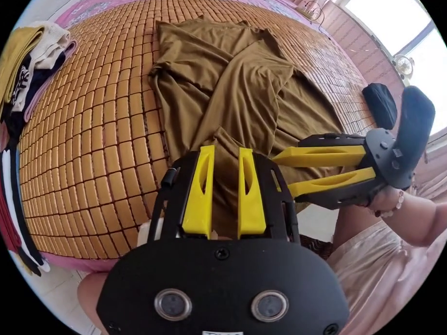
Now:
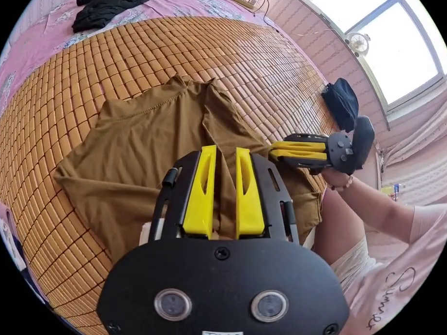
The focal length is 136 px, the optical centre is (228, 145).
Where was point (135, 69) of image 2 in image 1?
[219, 14]
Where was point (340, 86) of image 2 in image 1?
[380, 88]
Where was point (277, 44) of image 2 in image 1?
[326, 44]
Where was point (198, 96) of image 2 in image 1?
[257, 33]
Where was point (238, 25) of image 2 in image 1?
[294, 22]
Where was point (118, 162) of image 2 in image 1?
[198, 35]
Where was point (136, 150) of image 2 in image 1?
[211, 35]
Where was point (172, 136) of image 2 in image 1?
[236, 39]
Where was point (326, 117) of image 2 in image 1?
[363, 107]
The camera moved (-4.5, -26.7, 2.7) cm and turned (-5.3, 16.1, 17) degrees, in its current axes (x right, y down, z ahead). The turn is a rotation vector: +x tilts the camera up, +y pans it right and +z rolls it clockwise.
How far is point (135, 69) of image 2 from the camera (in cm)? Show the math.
Same point in image 1: (219, 14)
Lens distortion: too large to triangulate
Depth by eye ≈ 22.6 cm
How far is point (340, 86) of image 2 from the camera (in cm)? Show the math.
Same point in image 1: (380, 88)
Lens distortion: too large to triangulate
Depth by eye ≈ 56.2 cm
